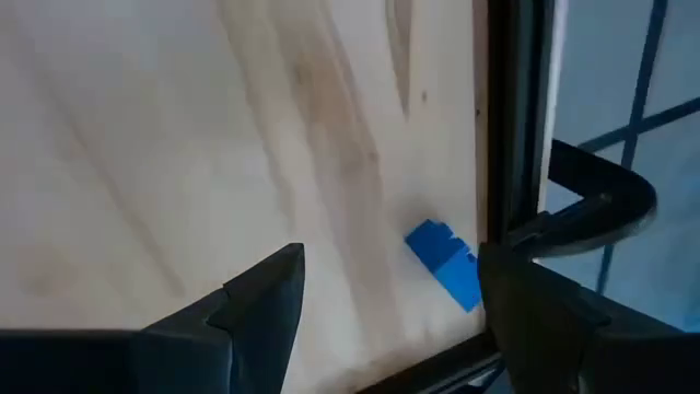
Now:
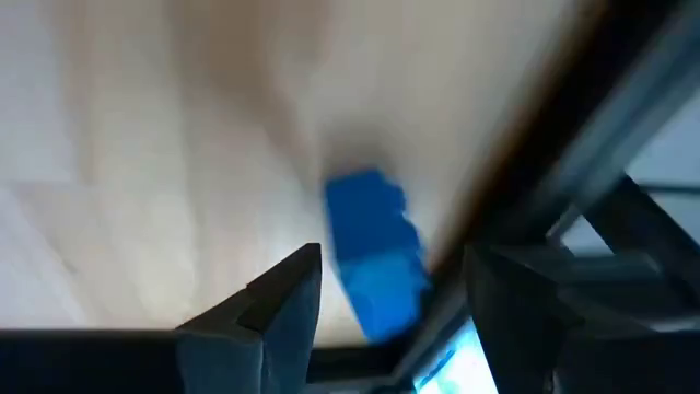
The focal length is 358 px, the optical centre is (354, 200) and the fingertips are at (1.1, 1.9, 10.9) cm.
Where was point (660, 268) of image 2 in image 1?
[610, 199]
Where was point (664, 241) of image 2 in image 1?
[610, 178]
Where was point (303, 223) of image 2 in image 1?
[406, 269]
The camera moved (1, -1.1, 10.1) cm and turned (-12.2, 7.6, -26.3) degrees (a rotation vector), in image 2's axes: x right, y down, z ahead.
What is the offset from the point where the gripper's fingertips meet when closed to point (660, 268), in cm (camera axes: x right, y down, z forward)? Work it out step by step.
Match in image 1: (610, 199)
Lens distortion: small
With the camera's turn undone = (610, 199) rotated by (12.2, -7.6, 26.3) degrees = (537, 222)
Parallax in x = 537 − 660 = -123 px
Pixels from centre = 537 − 354 = 183 px
Depth = (focal length × move right − pixels from centre × move ahead) / parallax = (358 × 1 − 183 × 10.1) / (-123) = (358 − 1848.3) / (-123) = -1490.3 / (-123) = 12.1 cm
Right of the camera ≈ 10.5 cm
Down from the camera ≈ 2.3 cm
From the fingertips = (right, down, depth) − fingertips = (10.5, 2.3, 12.1) − (1.1, 1.9, 10.9) = (9.4, 0.4, 1.2) cm
Is that point where the fingertips would close? no
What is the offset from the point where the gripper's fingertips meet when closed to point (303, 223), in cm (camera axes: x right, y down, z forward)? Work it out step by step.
Match in image 1: (406, 269)
Lens distortion: small
With the camera's turn undone = (406, 269) rotated by (12.2, -7.6, 26.3) degrees = (341, 199)
Parallax in x = 341 − 303 = 38 px
Pixels from centre = 341 − 354 = -13 px
Depth = (focal length × move right − pixels from centre × move ahead) / parallax = (358 × 1 − (-13) × 10.1) / 38 = (358 − (-131.3)) / 38 = 489.3 / 38 = 12.9 cm
Right of the camera = (x − centre x) × depth / focal length = (303 − 354) × 12.9 / 358 = -1.8 cm
Down from the camera = (y − centre y) × depth / focal length = (223 − 200) × 12.9 / 358 = 0.8 cm
From the fingertips = (right, down, depth) − fingertips = (-1.8, 0.8, 12.9) − (1.1, 1.9, 10.9) = (-2.9, -1.1, 2.0) cm
Is that point where the fingertips would close? no
